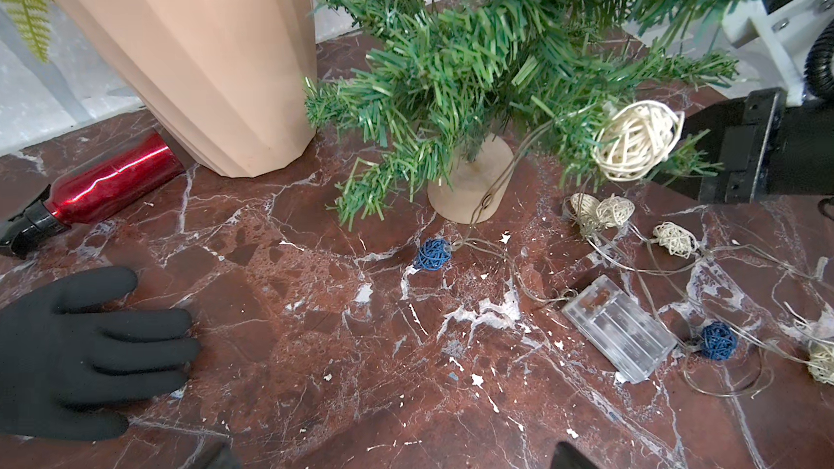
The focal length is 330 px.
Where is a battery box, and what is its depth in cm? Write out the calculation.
Location: (619, 331)
Edges: (598, 349), (640, 307)
Apparent size = √((640 − 598)² + (349 − 307)²) = 59 px
Real size ≈ 5.4 cm
Depth = focal length × real size ÷ apparent size = 330 × 5.4 ÷ 59 = 30.2 cm
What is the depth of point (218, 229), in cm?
34.3
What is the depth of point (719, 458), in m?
0.257
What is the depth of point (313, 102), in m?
0.262
